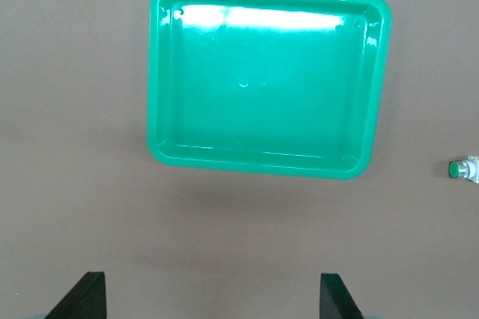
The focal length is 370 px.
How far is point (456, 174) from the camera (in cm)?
54.8
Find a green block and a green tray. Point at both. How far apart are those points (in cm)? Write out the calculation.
Green block: pixel (476, 169), depth ≈ 53.8 cm
Green tray: pixel (266, 79), depth ≈ 54.4 cm
Difference in the image plane ≈ 34.2 cm
Depth difference = 54.4 − 53.8 = 0.6 cm
Straight-line distance = √(difference in the image plane² + depth difference²) = √(34.2² + 0.6²) = 34.2 cm
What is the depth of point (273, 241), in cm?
60.2
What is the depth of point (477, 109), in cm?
54.3
